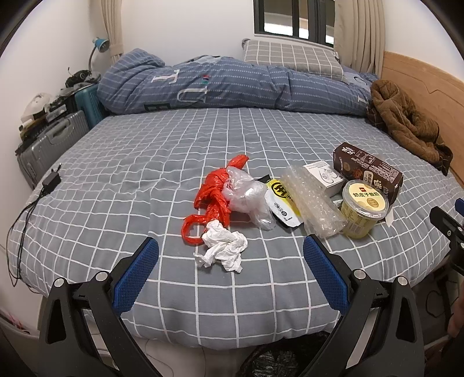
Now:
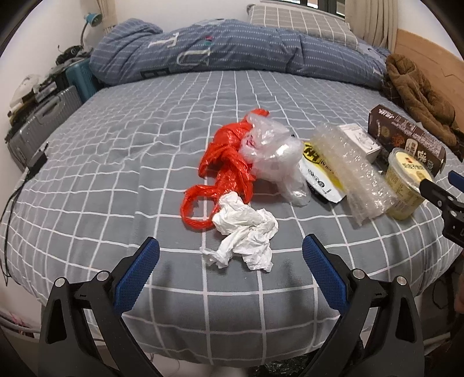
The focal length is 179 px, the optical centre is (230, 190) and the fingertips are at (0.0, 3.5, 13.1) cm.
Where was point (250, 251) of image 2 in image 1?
[226, 258]
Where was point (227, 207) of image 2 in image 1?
[211, 229]
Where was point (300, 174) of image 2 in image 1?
[266, 207]
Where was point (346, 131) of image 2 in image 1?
[311, 169]
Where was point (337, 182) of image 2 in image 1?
[298, 211]
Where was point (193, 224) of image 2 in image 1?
[189, 240]
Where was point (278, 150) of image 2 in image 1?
[246, 192]
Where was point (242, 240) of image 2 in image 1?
[221, 250]
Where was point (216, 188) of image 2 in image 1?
[206, 217]
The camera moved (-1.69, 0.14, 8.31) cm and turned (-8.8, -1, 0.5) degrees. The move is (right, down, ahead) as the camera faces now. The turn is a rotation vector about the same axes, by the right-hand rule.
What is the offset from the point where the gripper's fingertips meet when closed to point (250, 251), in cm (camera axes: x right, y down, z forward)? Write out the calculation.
Match in image 1: (226, 258)
Lens distortion: too large to triangulate
Estimated depth ≈ 13.9 cm
Right of the camera ≈ 1.6 cm
Down from the camera ≈ 5.0 cm
Offset = (right, down, depth) - fingertips = (1.6, 5.0, 13.9) - (0.0, 3.5, 13.1) = (1.6, 1.5, 0.8) cm
Between the fingers? maybe
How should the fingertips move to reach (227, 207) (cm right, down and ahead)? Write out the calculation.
Match in image 1: (211, 229)
Lens distortion: small
Without the rotation = (211, 229) rotated by (8.8, 1, -0.5) degrees = (215, 201)
Parallax in x = 215 - 227 = -12 px
Pixels from centre = 215 - 230 = -15 px
Depth = (focal length · move right - pixels from centre · move ahead) / parallax = (179 · (-1.69) - (-15) · 8.31) / (-12) = (-302.51 - (-124.65)) / (-12) = -177.86 / (-12) = 14.8 cm
Right of the camera = (x - centre x) · depth / focal length = (227 - 230) · 14.8 / 179 = -0.2 cm
Down from the camera = (y - centre y) · depth / focal length = (207 - 190) · 14.8 / 179 = 1.4 cm
Offset = (right, down, depth) - fingertips = (-0.2, 1.4, 14.8) - (0.0, 3.5, 13.1) = (-0.2, -2.1, 1.7) cm
Between the fingers? no
